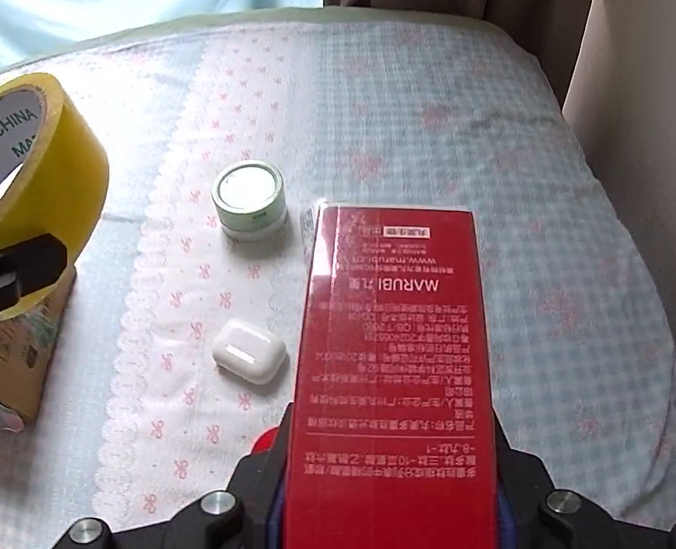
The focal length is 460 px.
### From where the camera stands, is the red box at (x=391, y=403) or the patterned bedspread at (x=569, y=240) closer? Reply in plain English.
Of the red box at (x=391, y=403) and the patterned bedspread at (x=569, y=240), the one in front from the camera's view is the red box.

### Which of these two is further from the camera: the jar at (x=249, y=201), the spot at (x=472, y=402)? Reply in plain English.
Of the two, the jar at (x=249, y=201) and the spot at (x=472, y=402), the farther is the jar at (x=249, y=201).

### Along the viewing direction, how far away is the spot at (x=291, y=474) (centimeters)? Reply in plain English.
Measured from the camera, the spot at (x=291, y=474) is 8.0 cm away.

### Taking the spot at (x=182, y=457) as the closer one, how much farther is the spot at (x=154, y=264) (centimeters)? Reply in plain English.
The camera's distance to the spot at (x=154, y=264) is greater than its distance to the spot at (x=182, y=457) by 10.4 cm.

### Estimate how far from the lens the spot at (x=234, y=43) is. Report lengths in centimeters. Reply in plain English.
Looking through the camera, the spot at (x=234, y=43) is about 63.6 cm away.

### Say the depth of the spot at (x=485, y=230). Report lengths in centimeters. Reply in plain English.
The spot at (x=485, y=230) sits 42.0 cm from the camera.

